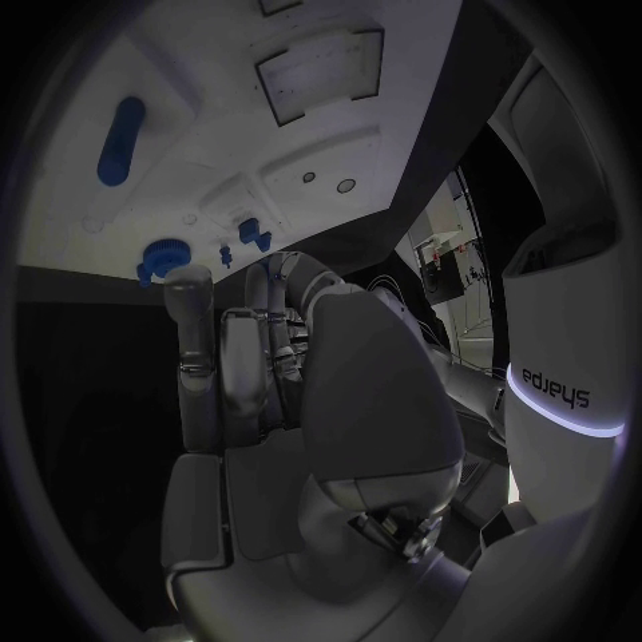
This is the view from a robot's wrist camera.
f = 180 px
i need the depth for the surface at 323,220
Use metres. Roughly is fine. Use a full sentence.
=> The range from the camera to the surface at 323,220 is 0.26 metres.
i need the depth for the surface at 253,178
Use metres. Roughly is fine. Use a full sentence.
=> The range from the camera to the surface at 253,178 is 0.14 metres.
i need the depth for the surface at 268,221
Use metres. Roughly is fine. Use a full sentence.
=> The range from the camera to the surface at 268,221 is 0.21 metres.
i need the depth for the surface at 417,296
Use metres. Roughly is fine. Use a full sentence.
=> The range from the camera to the surface at 417,296 is 1.45 metres.
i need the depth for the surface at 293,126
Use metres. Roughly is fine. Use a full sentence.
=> The range from the camera to the surface at 293,126 is 0.11 metres.
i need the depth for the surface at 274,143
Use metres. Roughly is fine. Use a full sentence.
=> The range from the camera to the surface at 274,143 is 0.12 metres.
